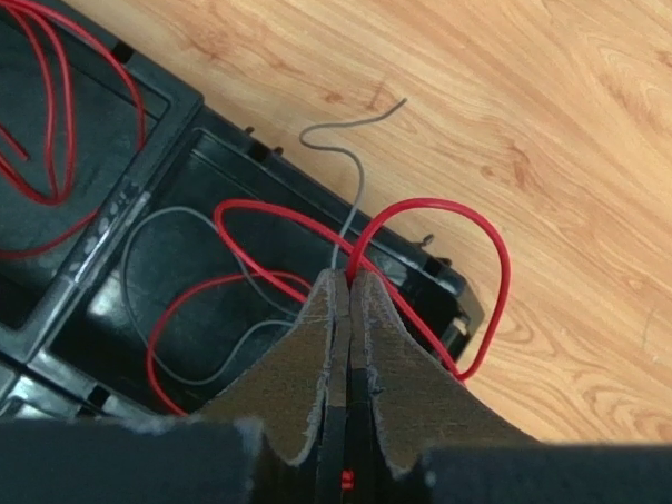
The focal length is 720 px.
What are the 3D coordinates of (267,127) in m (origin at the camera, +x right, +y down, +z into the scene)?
(-0.035, -0.064, 0.369)

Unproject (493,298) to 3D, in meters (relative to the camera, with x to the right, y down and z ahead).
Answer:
(0.088, 0.026, 0.405)

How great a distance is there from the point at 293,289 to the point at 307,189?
88 millimetres

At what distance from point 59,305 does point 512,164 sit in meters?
0.25

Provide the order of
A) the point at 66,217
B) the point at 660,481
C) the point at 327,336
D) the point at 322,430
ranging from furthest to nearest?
1. the point at 66,217
2. the point at 327,336
3. the point at 322,430
4. the point at 660,481

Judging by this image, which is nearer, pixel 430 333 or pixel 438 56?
pixel 430 333

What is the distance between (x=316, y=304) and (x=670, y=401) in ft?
1.26

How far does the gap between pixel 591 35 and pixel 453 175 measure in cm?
12.2

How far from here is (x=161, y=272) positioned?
35.7cm

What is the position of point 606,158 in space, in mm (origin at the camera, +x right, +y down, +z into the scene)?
(160, -55, 419)

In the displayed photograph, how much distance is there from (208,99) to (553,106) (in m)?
0.20

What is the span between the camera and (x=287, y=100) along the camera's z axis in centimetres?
37.1

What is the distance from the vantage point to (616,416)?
42.8cm

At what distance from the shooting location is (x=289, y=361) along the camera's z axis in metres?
0.10

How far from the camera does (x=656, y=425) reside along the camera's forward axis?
0.44 meters

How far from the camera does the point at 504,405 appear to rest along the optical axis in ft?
1.34

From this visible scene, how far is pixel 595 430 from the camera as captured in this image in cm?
42.5

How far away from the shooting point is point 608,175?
0.42 m

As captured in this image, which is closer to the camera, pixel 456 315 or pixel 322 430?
pixel 322 430

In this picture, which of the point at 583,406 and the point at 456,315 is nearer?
the point at 456,315

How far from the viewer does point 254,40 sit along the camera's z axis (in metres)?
0.36

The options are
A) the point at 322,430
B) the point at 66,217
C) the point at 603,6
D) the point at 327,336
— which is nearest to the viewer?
the point at 322,430

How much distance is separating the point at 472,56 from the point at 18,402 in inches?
11.09
